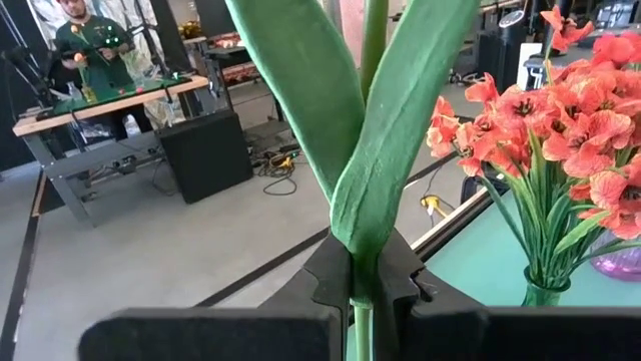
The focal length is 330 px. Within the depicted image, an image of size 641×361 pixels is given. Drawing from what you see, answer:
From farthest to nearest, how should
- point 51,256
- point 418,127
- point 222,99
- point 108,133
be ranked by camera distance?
point 222,99 > point 108,133 > point 51,256 > point 418,127

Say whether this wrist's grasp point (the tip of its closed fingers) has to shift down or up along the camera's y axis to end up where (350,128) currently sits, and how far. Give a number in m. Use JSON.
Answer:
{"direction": "up", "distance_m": 0.034}

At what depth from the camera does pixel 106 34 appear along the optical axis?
2420 millimetres

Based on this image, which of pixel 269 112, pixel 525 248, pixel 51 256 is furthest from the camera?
pixel 269 112

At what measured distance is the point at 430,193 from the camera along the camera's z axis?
7.131 ft

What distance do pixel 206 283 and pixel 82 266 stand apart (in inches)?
36.89

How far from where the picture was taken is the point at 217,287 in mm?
1700

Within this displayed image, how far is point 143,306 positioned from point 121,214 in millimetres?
1152

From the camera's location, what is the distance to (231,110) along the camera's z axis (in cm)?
254.2

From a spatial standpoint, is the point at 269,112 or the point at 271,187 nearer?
the point at 271,187

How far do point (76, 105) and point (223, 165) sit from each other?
107.3cm

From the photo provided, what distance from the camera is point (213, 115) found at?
2.50 meters

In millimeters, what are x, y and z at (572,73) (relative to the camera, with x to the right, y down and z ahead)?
(177, -78, 228)

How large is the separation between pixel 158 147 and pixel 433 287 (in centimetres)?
276.7

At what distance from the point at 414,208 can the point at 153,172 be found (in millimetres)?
2333

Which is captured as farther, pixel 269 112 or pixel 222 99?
pixel 269 112

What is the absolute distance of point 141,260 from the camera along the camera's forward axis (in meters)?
1.99

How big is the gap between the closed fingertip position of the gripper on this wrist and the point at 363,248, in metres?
0.02

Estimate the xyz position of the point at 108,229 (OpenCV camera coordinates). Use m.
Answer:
(-1.577, 0.334, 2.361)

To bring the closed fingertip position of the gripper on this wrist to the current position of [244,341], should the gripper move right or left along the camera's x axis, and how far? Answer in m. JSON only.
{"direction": "left", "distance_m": 0.019}

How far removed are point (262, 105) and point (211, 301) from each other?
2899 mm

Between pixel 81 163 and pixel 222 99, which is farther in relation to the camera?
pixel 222 99

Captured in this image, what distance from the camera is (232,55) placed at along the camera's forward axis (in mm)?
2791

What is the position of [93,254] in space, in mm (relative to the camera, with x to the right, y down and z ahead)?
(-1514, 465, 2115)

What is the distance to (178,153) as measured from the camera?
7.596ft

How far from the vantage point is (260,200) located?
2.40 m

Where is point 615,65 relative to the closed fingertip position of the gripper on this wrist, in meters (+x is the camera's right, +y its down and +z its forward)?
(0.183, -0.097, 0.103)
